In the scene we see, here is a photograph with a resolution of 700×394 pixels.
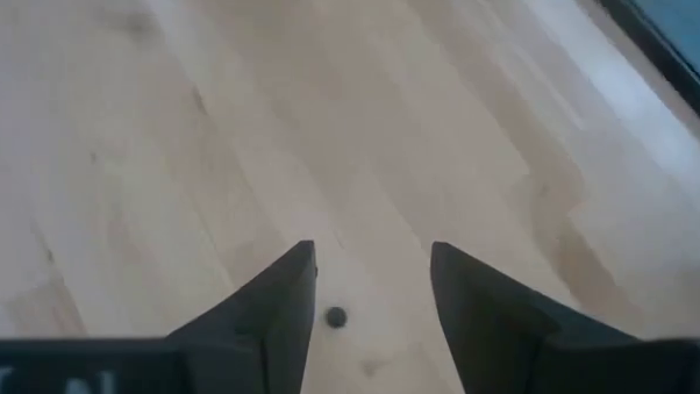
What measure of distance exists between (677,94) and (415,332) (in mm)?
416

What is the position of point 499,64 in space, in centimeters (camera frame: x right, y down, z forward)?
(15.5, -13.8, 39.2)

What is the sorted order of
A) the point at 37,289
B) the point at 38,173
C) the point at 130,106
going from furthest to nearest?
the point at 130,106 → the point at 38,173 → the point at 37,289

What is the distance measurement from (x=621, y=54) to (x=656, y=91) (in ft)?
0.19

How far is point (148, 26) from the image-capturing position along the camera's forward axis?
325 mm

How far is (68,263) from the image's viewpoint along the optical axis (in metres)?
0.26

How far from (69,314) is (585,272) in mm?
404

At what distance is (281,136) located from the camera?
0.32 metres

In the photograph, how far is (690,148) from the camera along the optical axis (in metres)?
0.41

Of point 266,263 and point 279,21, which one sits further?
point 279,21

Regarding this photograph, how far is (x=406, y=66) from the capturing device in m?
0.37

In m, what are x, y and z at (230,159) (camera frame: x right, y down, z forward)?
(-0.095, -0.030, 0.302)

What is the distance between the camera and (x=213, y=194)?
291 millimetres

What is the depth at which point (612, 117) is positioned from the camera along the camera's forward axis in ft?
1.31

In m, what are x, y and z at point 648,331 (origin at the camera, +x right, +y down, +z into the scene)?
(0.259, 0.117, 0.328)

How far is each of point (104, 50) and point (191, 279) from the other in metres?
0.21

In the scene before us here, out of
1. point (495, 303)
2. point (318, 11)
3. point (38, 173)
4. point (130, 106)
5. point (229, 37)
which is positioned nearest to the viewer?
point (495, 303)

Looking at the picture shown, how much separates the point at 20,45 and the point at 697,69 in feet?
2.21

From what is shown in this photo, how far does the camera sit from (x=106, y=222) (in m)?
0.27

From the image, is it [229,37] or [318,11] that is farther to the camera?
[318,11]

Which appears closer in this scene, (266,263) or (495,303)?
(495,303)

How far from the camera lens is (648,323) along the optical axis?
33.0 centimetres

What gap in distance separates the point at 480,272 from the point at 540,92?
1.225 ft
